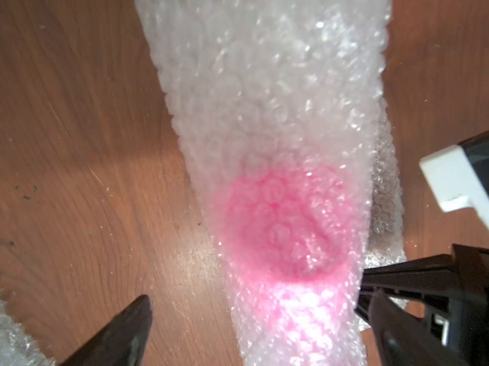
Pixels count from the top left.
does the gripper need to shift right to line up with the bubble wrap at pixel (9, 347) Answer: No.
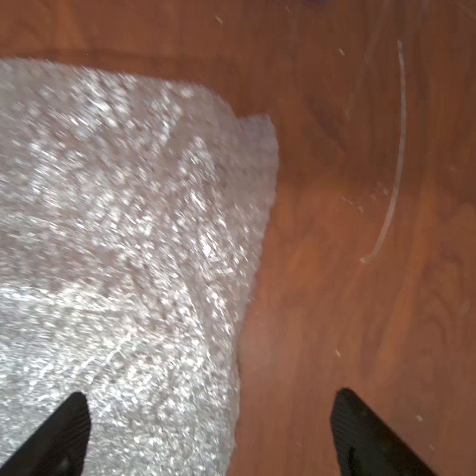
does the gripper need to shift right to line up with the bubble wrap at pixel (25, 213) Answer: No.
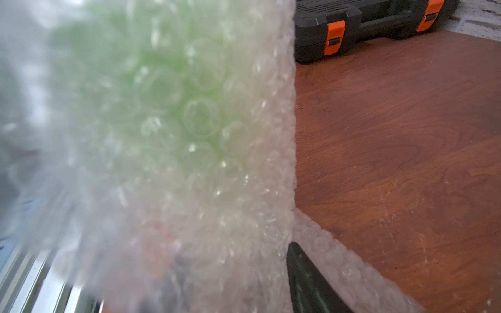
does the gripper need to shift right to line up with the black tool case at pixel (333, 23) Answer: Yes.
